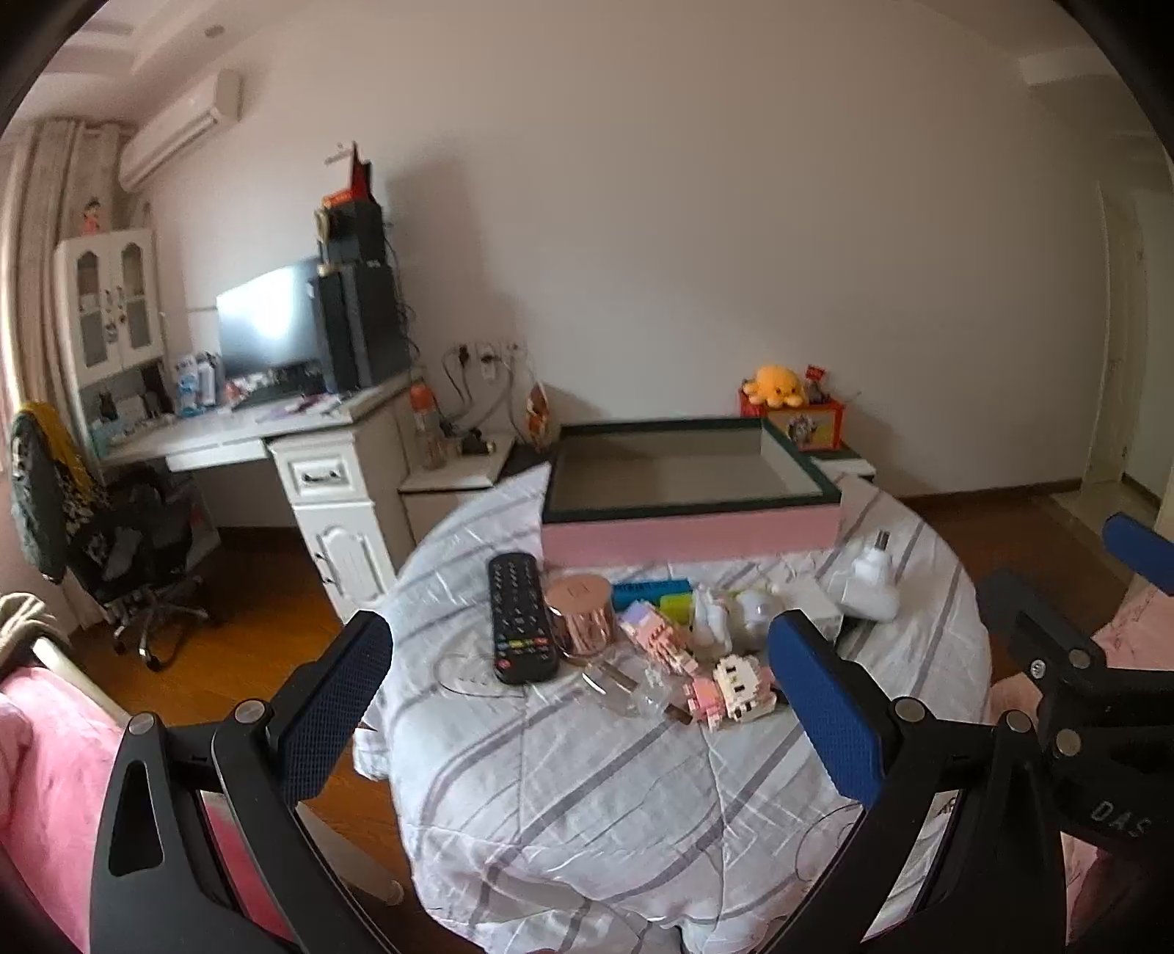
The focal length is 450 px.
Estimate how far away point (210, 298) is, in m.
1.366
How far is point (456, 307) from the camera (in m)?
1.392
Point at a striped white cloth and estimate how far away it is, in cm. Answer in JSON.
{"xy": [588, 793], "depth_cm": 20.0}
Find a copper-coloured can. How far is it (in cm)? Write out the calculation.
Pixel: (582, 615)
Edges: (555, 618), (613, 611)
Apparent span = √((613 − 555)² + (618 − 611)²) = 58 px
True span ≈ 3.8 cm
Distance = focal length × true span / apparent span = 450 × 3.8 / 58 = 29.5 cm
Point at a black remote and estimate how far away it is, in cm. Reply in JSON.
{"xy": [519, 618], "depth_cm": 32.2}
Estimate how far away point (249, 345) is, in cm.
127.9
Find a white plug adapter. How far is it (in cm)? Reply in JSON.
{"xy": [870, 588], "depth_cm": 27.2}
